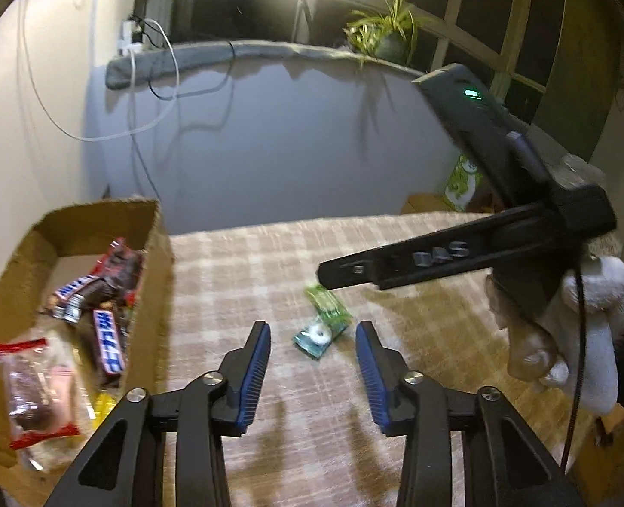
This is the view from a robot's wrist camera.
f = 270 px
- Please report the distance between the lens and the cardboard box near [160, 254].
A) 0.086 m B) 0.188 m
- B
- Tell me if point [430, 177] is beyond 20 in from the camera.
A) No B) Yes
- B
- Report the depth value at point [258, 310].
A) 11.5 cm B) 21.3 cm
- B
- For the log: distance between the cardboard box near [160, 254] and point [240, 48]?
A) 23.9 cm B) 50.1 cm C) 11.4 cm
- B
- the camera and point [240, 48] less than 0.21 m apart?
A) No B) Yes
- A
